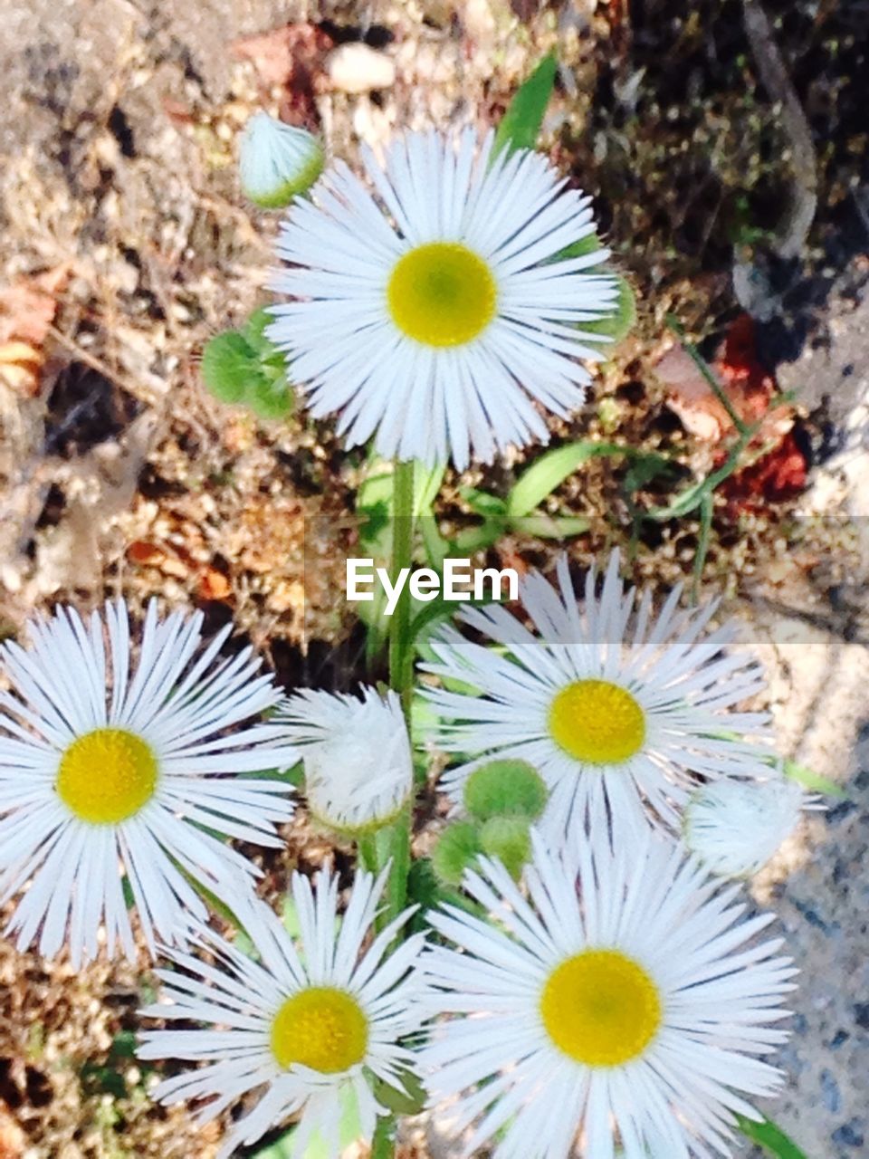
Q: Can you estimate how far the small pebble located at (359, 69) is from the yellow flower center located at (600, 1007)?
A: 3.3 inches
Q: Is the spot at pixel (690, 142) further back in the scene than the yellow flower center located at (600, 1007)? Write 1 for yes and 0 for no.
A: 1
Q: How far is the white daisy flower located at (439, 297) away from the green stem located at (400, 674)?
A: 1.0 inches
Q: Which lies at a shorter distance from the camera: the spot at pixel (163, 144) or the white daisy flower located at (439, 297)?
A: the white daisy flower located at (439, 297)
